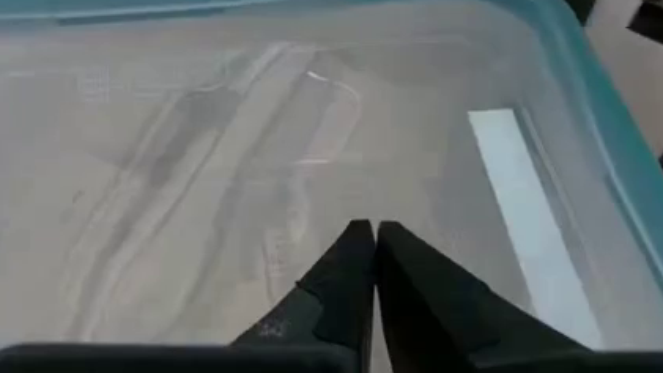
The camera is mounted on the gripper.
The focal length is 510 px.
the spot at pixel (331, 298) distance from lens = 2.9 inches
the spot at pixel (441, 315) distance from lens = 2.6 inches
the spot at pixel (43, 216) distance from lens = 6.2 inches
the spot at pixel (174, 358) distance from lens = 1.5 inches
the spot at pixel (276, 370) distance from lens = 1.4 inches
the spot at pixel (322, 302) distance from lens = 2.8 inches
